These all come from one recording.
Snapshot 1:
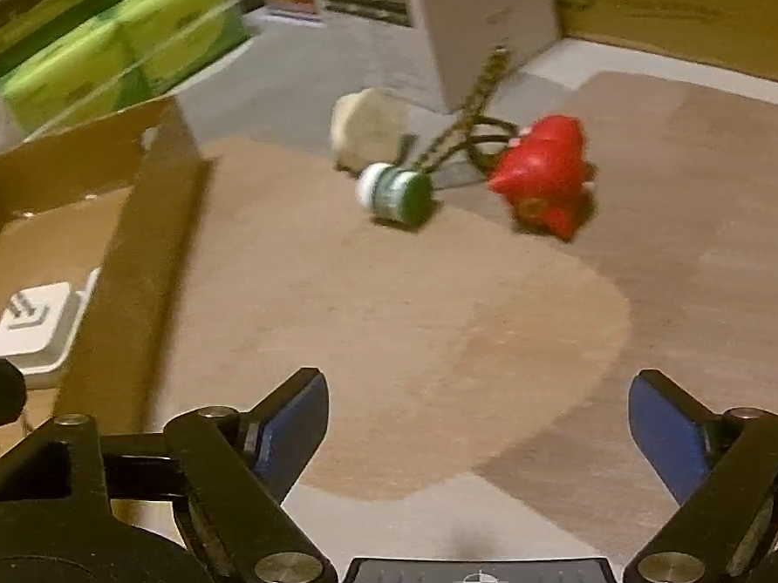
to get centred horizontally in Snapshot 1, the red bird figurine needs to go left.
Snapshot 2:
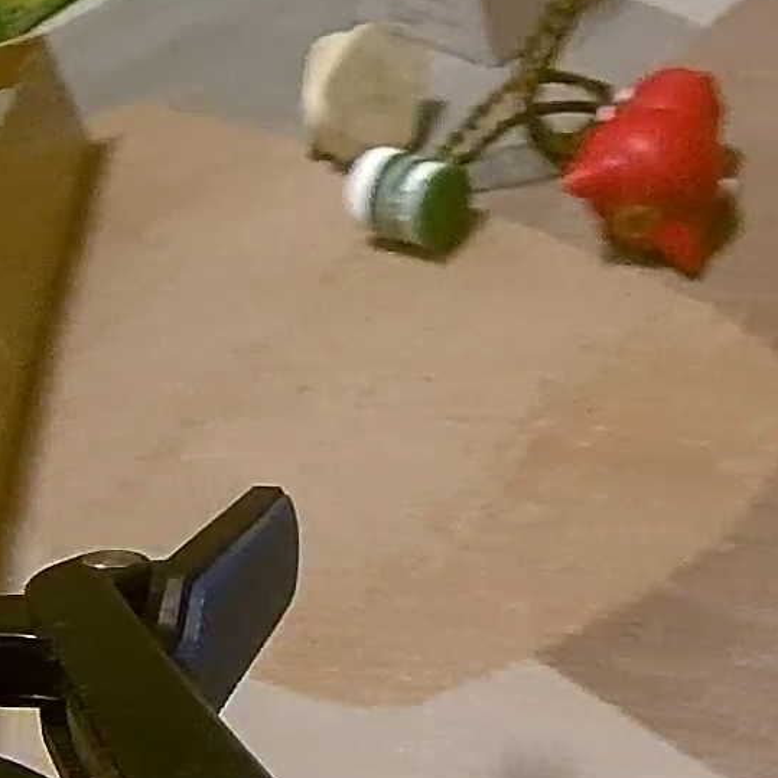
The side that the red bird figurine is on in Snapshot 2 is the right.
